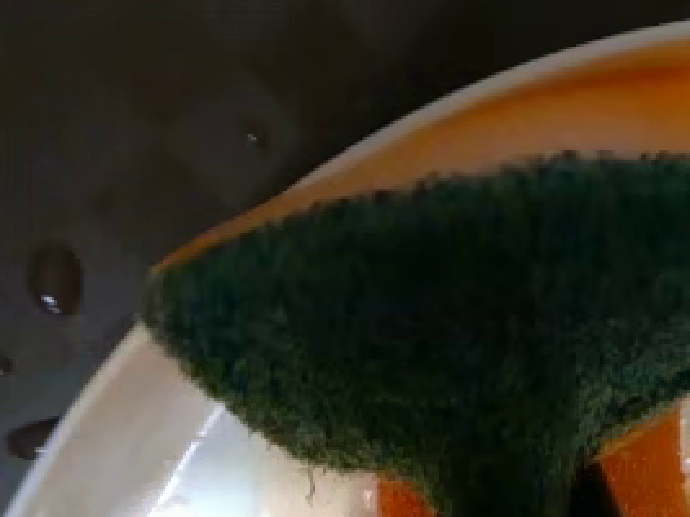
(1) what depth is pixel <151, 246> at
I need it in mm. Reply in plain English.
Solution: The depth of pixel <151, 246> is 108mm.
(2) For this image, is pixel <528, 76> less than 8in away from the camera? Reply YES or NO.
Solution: YES
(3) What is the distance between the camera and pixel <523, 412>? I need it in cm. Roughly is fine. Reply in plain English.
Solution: Looking through the camera, pixel <523, 412> is about 8cm away.
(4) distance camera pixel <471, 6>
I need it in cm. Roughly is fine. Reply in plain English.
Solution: In camera coordinates, pixel <471, 6> has a depth of 10cm.
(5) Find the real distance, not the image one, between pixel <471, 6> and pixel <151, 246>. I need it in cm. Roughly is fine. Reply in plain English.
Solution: Going straight from pixel <471, 6> to pixel <151, 246> covers 5cm.
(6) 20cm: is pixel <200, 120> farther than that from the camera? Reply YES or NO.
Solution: NO
